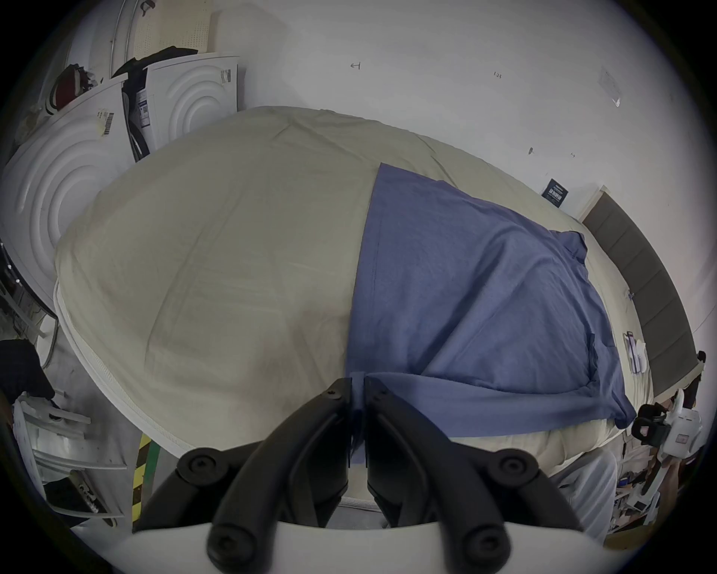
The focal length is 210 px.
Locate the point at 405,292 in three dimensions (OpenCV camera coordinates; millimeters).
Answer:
(48, 5, 217)

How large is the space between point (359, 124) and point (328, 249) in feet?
2.268

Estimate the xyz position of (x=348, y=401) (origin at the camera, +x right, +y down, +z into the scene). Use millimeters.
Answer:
(-5, 50, 85)

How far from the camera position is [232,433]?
0.116 meters

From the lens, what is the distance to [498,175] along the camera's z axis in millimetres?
667

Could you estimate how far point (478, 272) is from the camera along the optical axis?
0.852 ft

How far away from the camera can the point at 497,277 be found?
0.251 meters

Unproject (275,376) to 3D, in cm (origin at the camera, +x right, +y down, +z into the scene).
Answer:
(-6.6, 7.0, 14.9)

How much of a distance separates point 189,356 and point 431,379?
20.1 centimetres

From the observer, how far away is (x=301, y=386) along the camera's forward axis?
15.0 centimetres

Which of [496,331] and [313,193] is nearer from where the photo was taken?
[496,331]

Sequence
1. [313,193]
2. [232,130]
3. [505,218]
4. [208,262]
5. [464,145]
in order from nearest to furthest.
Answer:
1. [208,262]
2. [313,193]
3. [505,218]
4. [232,130]
5. [464,145]

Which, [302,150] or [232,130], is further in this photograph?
[232,130]

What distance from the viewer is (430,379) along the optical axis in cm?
14.6

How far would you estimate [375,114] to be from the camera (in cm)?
81.5

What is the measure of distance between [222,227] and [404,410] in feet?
0.901

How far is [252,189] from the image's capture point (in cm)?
27.8

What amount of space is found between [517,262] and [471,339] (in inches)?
7.77

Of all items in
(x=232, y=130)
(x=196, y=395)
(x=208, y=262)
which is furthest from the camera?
(x=232, y=130)

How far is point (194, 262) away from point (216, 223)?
6.8cm

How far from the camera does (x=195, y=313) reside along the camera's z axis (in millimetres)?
161

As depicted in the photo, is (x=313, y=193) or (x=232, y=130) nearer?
(x=313, y=193)

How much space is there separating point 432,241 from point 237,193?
29.6 centimetres
